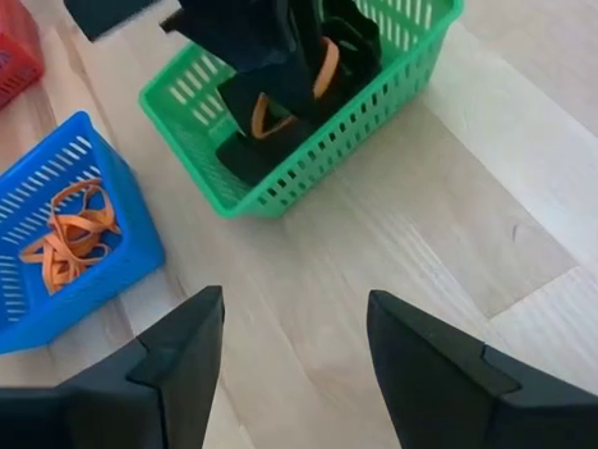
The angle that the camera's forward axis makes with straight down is 25 deg.
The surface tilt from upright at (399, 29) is 15 deg.
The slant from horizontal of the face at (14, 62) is 78 deg.
